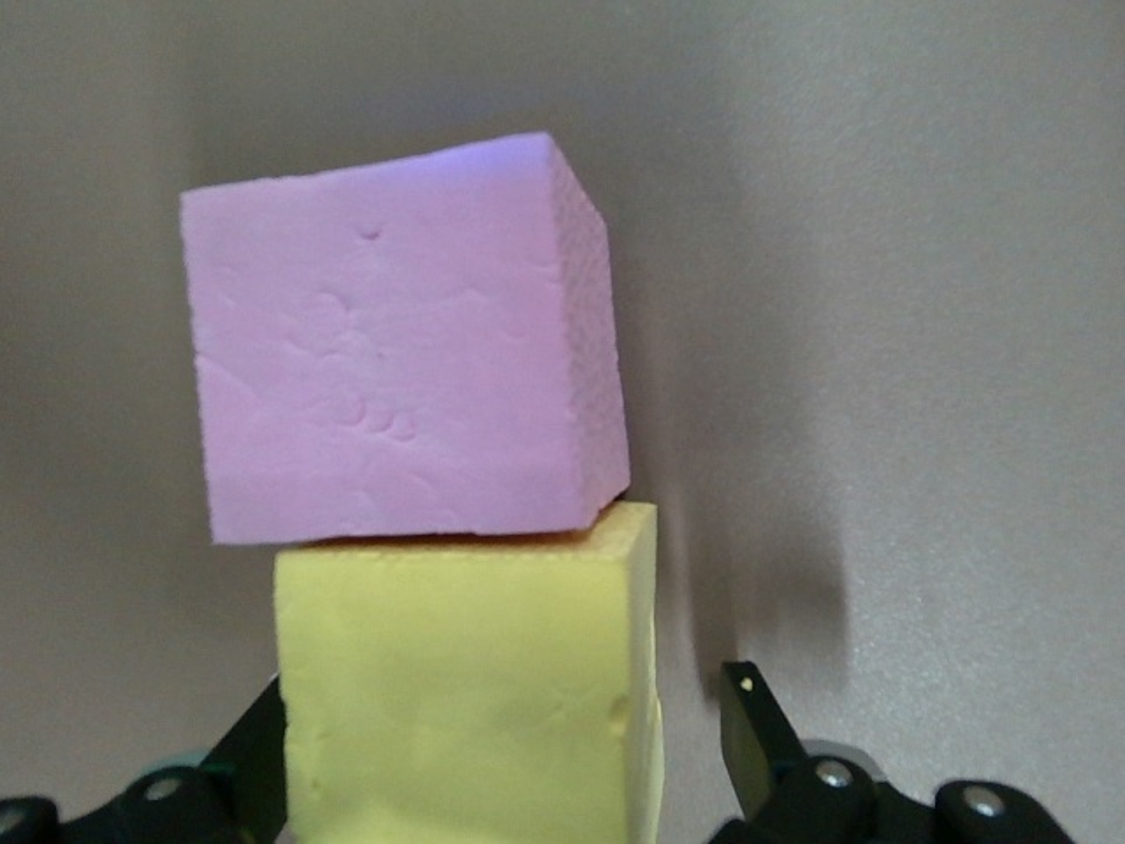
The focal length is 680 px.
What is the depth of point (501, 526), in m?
0.10
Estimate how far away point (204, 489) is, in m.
0.18
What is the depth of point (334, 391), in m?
0.11
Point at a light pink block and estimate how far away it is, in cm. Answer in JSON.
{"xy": [405, 317], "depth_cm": 10.5}
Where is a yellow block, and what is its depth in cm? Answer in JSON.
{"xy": [470, 677], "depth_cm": 10.3}
